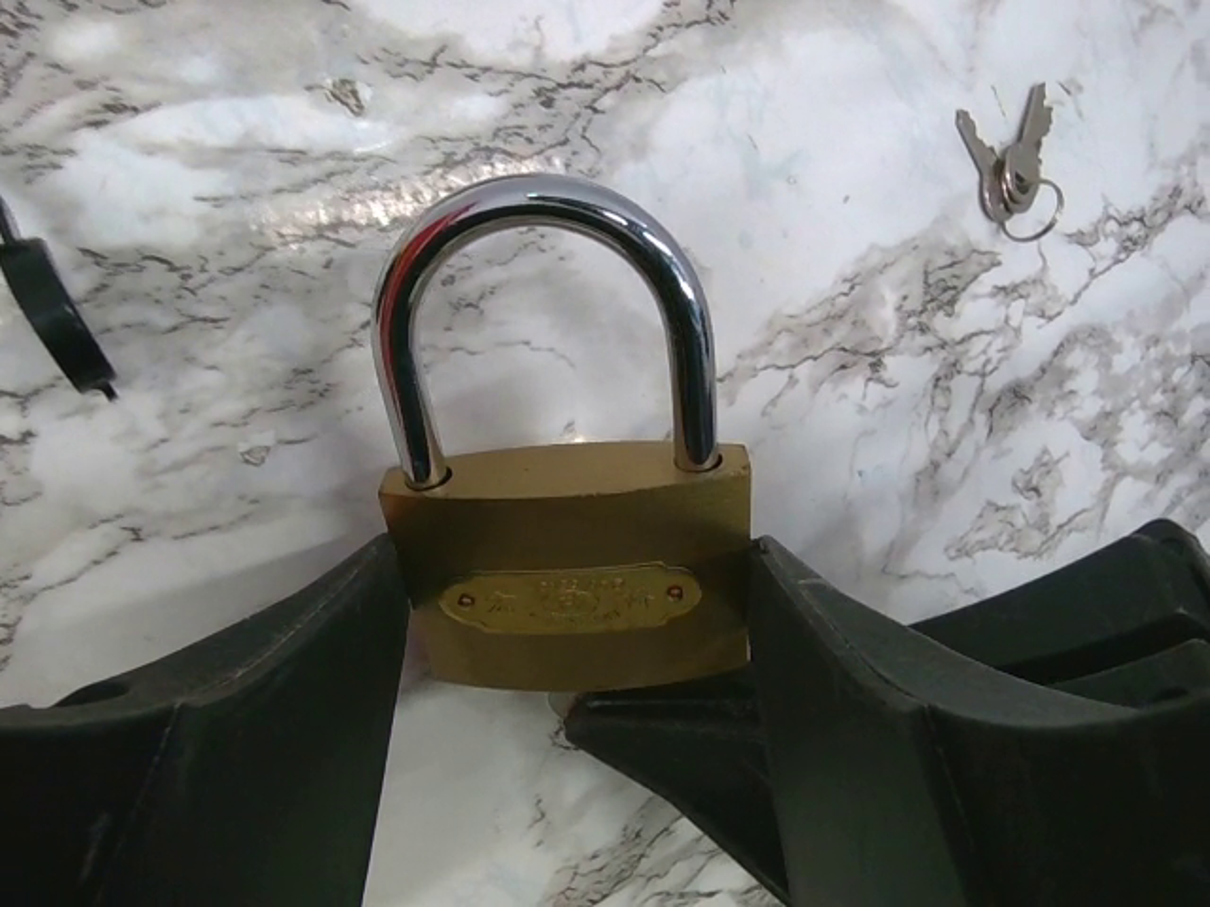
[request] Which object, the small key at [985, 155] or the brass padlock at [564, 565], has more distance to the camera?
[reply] The small key
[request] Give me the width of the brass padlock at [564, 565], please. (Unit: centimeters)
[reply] 5.5 cm
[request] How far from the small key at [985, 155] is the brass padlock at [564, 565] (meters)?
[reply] 0.199 m
